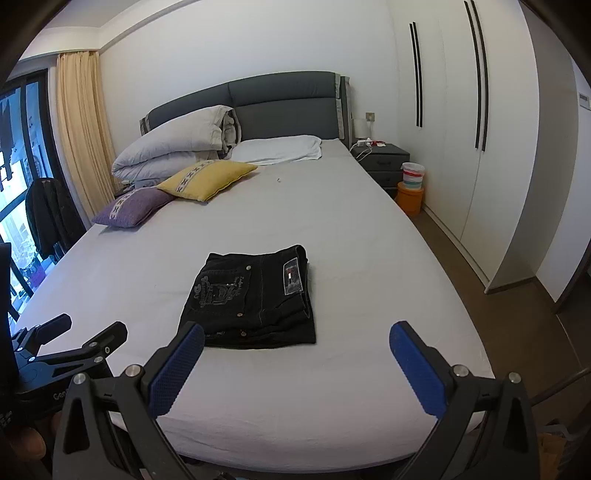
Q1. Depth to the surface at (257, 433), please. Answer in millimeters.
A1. It's about 242 millimeters away.

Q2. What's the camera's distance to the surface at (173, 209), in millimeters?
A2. 953 millimeters.

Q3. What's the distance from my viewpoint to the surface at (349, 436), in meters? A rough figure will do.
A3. Maybe 0.23 meters.

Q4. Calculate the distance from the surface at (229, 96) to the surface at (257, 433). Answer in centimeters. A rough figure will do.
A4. It's about 223 centimeters.

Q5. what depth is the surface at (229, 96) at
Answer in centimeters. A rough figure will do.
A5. Maybe 161 centimeters.

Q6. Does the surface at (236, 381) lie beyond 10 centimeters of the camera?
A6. Yep.

